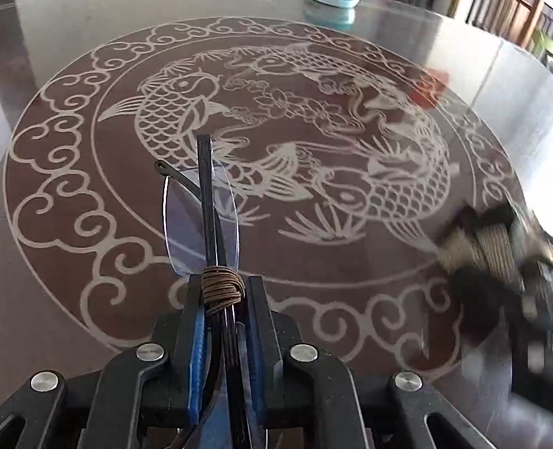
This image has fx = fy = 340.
<question>Looking at this photo, what's the depth of point (x=483, y=193)?
1. 396 mm
2. 103 mm
3. 202 mm
4. 53 mm</question>
<answer>3</answer>
<question>farther from camera: point (x=412, y=335) or point (x=505, y=168)?
1. point (x=505, y=168)
2. point (x=412, y=335)</question>
<answer>1</answer>
<question>Give the depth of point (x=68, y=38) relative to the camera.
1. 161 mm
2. 237 mm
3. 516 mm
4. 350 mm</question>
<answer>2</answer>
<question>Who's farther from the camera here, point (x=416, y=52) or point (x=410, y=167)?
1. point (x=416, y=52)
2. point (x=410, y=167)</question>
<answer>1</answer>
<question>How far away from the viewer does point (x=477, y=309) sit?
1. 1154 mm
2. 150 mm
3. 584 mm
4. 296 mm</question>
<answer>2</answer>
<question>Q: distance between point (x=68, y=38) and point (x=477, y=309)?
1. 1769 mm
2. 370 mm
3. 3869 mm
4. 809 mm</question>
<answer>2</answer>
